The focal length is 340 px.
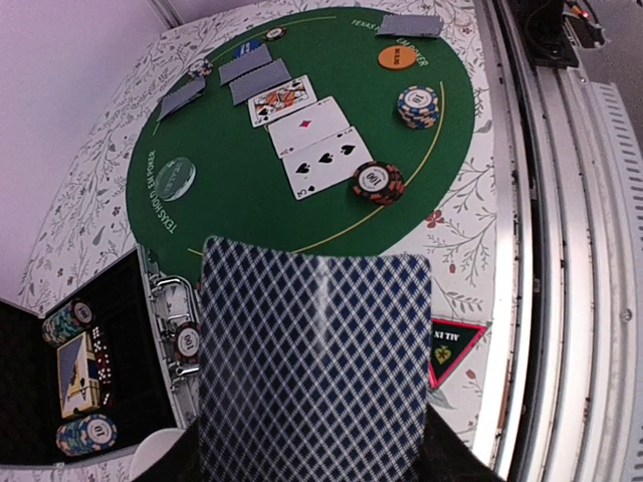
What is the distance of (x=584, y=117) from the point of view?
0.279 metres

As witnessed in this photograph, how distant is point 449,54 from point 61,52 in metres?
0.676

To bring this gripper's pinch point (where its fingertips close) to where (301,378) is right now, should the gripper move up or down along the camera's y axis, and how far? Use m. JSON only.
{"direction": "up", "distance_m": 0.022}

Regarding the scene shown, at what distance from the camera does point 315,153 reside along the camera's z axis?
351mm

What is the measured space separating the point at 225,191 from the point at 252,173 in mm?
36

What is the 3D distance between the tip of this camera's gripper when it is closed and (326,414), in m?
0.030

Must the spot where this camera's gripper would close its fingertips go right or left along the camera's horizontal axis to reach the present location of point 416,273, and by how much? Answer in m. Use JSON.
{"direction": "right", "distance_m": 0.022}

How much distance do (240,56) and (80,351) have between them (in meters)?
0.476

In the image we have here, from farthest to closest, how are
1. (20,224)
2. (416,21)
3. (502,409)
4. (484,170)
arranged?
1. (20,224)
2. (416,21)
3. (484,170)
4. (502,409)

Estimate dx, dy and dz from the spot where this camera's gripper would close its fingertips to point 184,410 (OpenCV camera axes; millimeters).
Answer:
(-118, 100, 164)

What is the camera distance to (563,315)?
0.223 metres

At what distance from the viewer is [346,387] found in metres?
0.068

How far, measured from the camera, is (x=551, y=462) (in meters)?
0.177

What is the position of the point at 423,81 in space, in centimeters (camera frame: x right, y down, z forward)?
(12.1, -17.9, 35.7)

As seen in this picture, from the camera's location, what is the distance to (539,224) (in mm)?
269

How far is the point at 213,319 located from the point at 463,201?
270mm

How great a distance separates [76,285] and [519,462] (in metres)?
0.543

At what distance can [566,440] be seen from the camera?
0.180 meters

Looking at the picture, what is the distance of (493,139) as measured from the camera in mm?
303

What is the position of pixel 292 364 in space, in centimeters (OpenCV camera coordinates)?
(-0.5, 2.7, 6.9)

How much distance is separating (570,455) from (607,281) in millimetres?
144

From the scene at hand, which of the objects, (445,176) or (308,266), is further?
(445,176)

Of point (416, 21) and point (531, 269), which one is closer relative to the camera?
point (531, 269)

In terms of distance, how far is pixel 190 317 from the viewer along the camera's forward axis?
1.032 ft

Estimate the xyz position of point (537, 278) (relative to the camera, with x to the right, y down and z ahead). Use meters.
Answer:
(0.187, 0.036, 0.252)

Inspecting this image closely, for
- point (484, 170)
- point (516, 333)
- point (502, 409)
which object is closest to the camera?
point (502, 409)

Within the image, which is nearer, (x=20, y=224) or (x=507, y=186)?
(x=507, y=186)
